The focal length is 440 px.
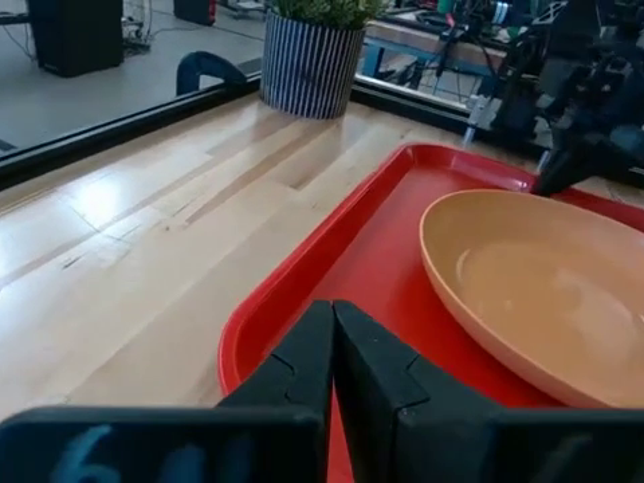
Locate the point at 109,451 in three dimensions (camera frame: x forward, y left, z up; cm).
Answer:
(3.4, 1.7, -1.7)

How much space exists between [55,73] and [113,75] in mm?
385

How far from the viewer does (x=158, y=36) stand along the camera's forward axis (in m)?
4.148

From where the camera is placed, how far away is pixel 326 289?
0.296 m

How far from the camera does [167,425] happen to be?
0.034 meters

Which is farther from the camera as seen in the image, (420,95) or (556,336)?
(420,95)

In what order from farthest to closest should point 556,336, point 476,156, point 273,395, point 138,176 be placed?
point 476,156 → point 138,176 → point 556,336 → point 273,395

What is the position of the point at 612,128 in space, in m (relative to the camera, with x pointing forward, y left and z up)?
(0.402, -0.259, 0.101)

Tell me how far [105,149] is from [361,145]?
295 mm

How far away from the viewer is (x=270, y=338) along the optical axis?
0.806ft

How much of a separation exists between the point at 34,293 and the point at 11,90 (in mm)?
3110

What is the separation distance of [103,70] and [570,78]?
11.680 ft

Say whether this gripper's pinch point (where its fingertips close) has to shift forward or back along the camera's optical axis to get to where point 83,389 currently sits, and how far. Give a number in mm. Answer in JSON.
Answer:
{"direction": "forward", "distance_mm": 92}

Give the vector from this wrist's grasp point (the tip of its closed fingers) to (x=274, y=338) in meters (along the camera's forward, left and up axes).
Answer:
(0.139, 0.031, -0.036)

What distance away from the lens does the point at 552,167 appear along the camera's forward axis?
0.456 m

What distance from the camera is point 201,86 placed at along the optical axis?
611mm

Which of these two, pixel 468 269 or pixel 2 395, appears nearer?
pixel 2 395

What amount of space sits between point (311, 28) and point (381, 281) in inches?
14.13

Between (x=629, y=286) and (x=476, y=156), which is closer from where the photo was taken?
(x=629, y=286)

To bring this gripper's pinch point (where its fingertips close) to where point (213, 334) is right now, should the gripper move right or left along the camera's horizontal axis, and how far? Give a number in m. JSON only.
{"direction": "left", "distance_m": 0.066}

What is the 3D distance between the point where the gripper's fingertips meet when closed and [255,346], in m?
0.134

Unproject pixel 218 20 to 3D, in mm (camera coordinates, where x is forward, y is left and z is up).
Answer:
(5054, 1230, 2601)

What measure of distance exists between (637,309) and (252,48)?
461.7cm

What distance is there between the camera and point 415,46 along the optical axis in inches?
58.76

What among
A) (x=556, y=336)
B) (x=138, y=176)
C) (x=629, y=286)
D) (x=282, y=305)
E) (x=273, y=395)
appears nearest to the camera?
(x=273, y=395)

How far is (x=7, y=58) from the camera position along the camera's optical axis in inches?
119.79

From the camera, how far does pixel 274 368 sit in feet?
0.223
